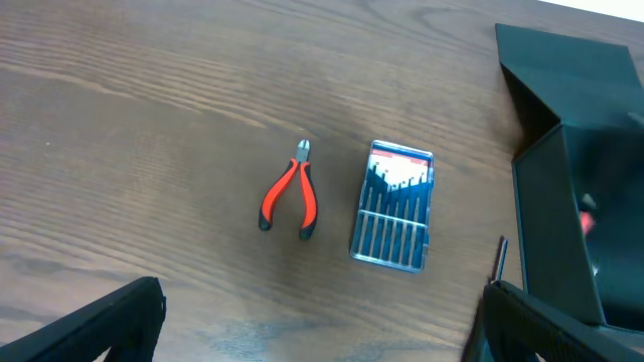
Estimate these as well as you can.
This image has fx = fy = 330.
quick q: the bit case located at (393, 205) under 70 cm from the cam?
Yes
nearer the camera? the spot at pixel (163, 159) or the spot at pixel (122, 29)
spot at pixel (163, 159)
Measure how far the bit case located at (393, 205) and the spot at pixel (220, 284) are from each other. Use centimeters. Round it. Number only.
18
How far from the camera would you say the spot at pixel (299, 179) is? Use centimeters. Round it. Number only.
35
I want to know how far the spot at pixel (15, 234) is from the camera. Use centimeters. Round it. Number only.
30
